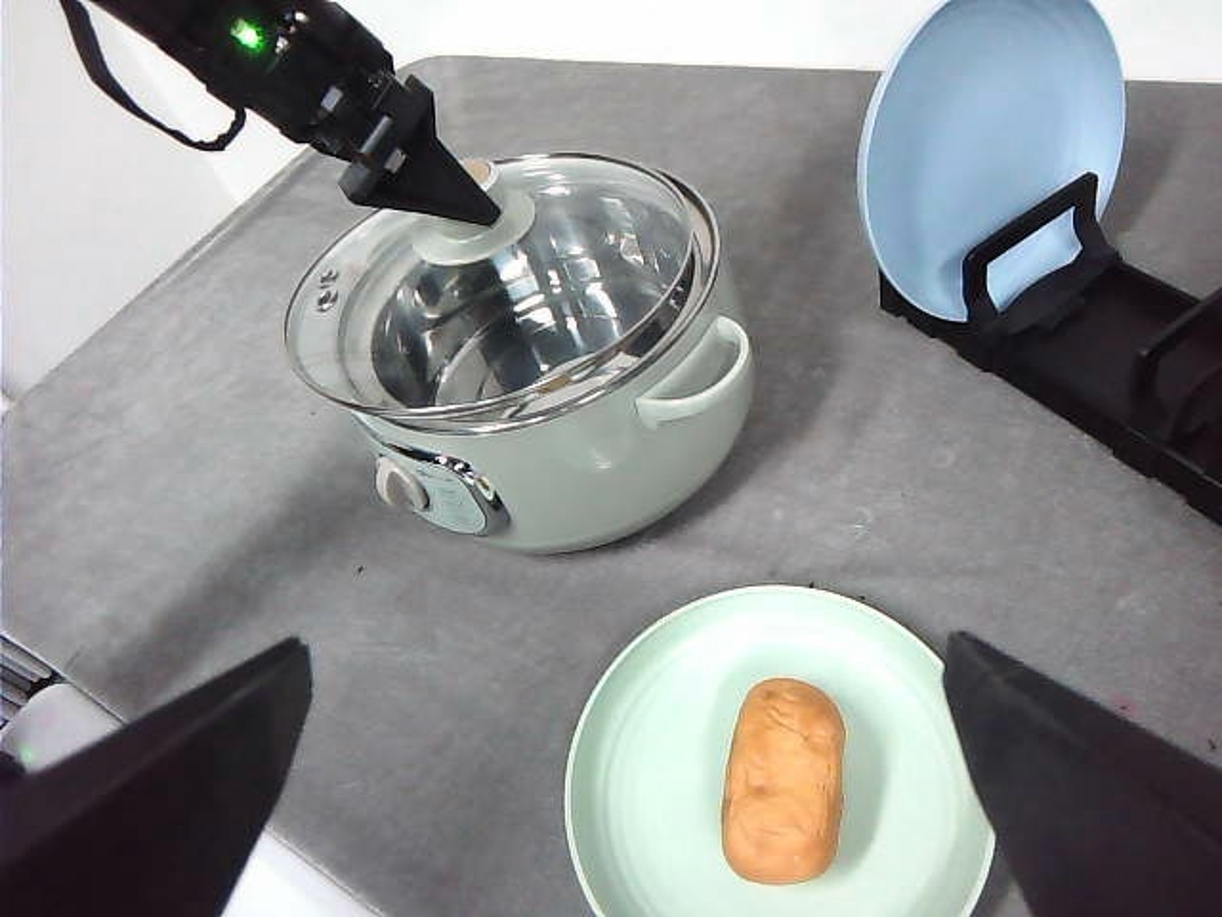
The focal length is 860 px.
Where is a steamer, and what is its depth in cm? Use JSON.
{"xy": [573, 447], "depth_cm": 45.5}
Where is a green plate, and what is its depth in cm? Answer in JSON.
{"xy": [631, 763], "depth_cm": 44.5}
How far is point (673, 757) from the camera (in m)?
0.444
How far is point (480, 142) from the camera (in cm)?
91.9
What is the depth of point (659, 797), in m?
0.433
